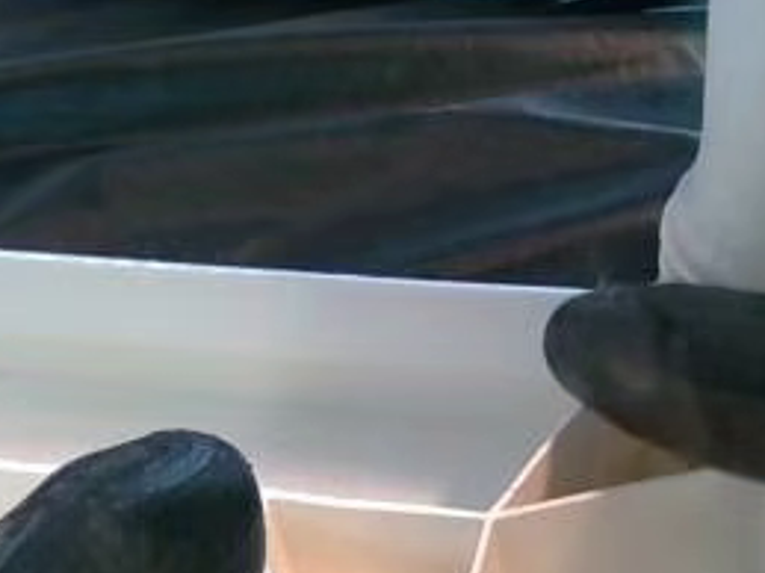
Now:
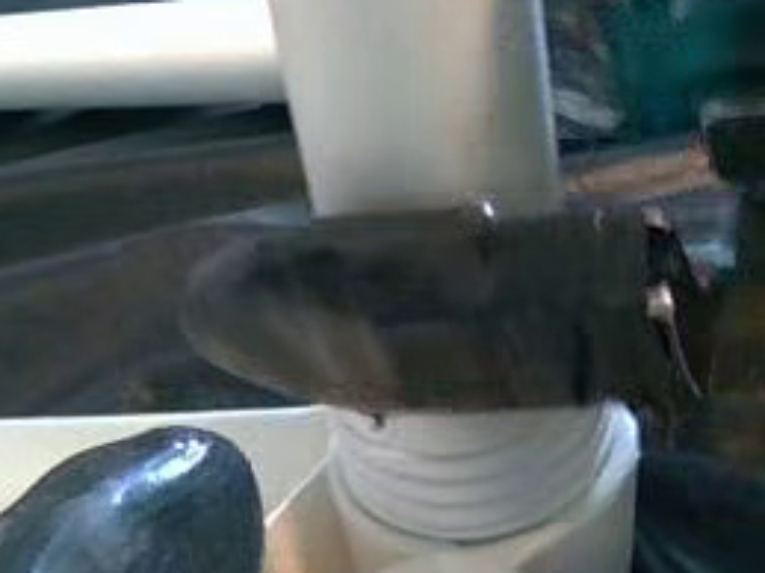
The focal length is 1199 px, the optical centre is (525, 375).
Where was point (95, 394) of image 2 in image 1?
[361, 258]
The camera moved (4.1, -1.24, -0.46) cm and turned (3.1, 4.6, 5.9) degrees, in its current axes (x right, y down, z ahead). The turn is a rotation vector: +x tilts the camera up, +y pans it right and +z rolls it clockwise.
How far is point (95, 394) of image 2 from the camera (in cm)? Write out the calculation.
Same point in image 1: (361, 258)
Lens distortion: small
Corrected for the turn = (361, 258) rotated by (-3.1, -4.6, -5.9) degrees = (255, 345)
Disparity in x = 255 − 95 = 160 px
Pixels from centre = 255 − 525 = -270 px
Depth = (focal length × move right − pixels from centre × move ahead) ÷ disparity = (1199 × 4.1 − (-270) × (-0.46)) ÷ 160 = (4915.9 − 124.2) ÷ 160 = 4791.7 ÷ 160 = 29.9 cm
